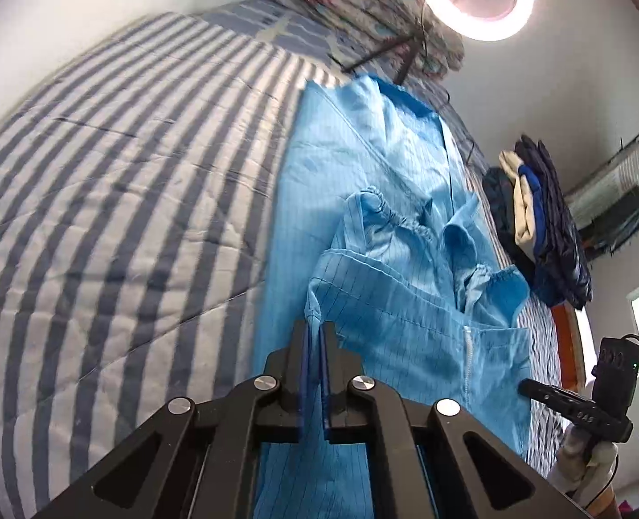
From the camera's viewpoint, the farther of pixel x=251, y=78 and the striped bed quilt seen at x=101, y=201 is pixel x=251, y=78.
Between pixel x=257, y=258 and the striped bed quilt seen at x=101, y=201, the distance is 10.0 centimetres.
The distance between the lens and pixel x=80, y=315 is 8.9 centimetres.
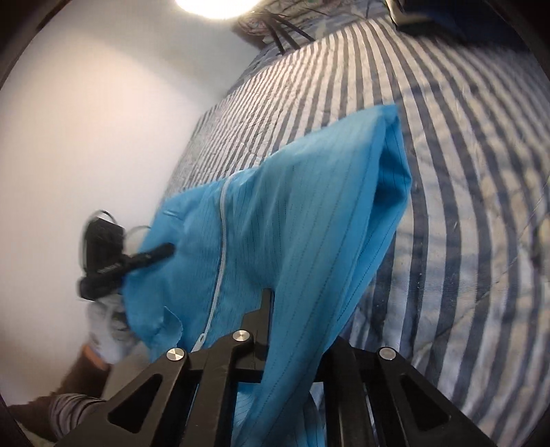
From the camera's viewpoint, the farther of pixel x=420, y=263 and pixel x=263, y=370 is pixel x=420, y=263.
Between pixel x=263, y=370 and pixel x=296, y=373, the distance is 1.2 centimetres.
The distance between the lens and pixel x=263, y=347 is 7.4 centimetres.
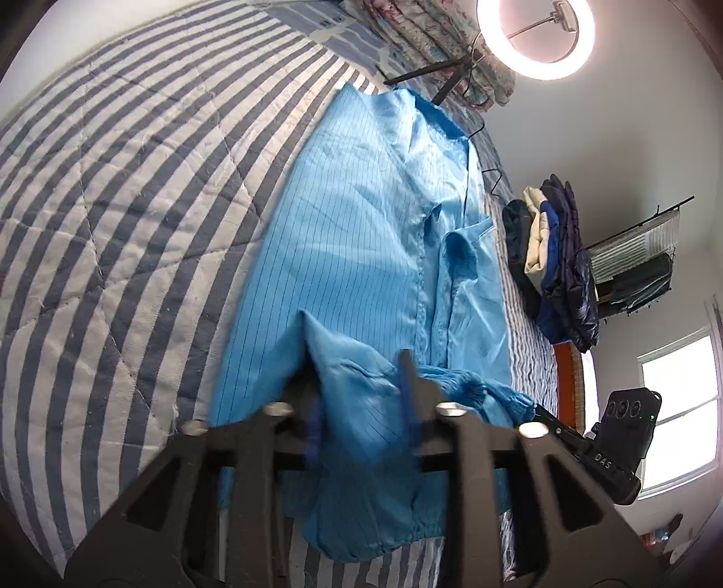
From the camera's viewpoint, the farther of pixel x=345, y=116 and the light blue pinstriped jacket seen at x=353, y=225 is pixel x=345, y=116.
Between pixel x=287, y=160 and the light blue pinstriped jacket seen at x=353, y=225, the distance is 7.4 centimetres.
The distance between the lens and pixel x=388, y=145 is 28.5 centimetres.
